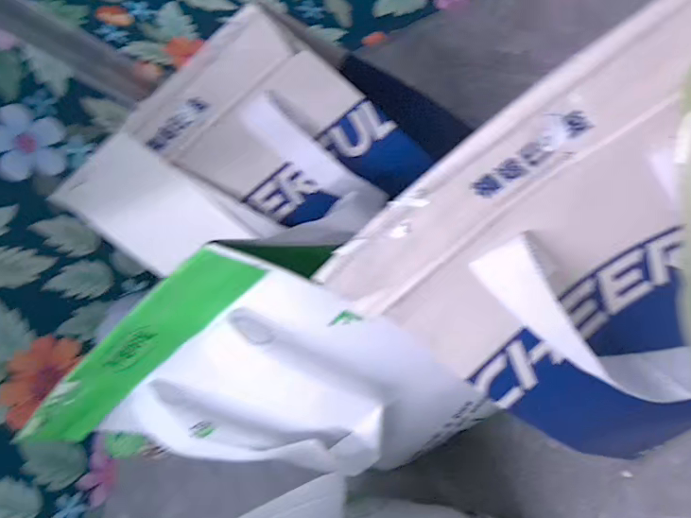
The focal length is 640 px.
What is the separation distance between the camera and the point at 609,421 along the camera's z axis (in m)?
0.331

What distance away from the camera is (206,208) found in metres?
0.488

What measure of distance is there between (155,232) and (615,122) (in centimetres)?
36.1

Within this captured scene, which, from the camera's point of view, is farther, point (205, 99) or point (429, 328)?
point (205, 99)

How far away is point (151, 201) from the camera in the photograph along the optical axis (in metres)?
0.487

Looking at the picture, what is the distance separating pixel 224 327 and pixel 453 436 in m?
0.243

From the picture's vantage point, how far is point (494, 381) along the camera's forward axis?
299 millimetres

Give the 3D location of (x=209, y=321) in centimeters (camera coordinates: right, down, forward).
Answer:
(-6.2, 2.8, 36.4)

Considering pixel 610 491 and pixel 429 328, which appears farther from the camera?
pixel 610 491

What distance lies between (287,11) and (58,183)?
1.197 feet

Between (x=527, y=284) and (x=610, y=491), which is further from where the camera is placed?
(x=610, y=491)

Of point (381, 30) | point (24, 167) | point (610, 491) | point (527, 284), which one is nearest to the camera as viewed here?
point (527, 284)

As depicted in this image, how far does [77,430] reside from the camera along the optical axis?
1.480 feet

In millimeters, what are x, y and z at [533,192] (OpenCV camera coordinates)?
(73, -24, 237)

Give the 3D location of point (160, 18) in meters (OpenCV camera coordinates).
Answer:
(-0.212, -0.281, 0.881)

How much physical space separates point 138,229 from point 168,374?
0.137 metres

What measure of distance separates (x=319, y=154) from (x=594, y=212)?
0.248 m

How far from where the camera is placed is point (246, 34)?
41.3 centimetres

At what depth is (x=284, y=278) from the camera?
35.2 centimetres

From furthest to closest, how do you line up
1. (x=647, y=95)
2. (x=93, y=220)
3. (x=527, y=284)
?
(x=93, y=220) > (x=527, y=284) > (x=647, y=95)

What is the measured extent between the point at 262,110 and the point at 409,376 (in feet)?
0.612

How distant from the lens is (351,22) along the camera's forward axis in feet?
2.624

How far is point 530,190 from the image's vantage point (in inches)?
9.30
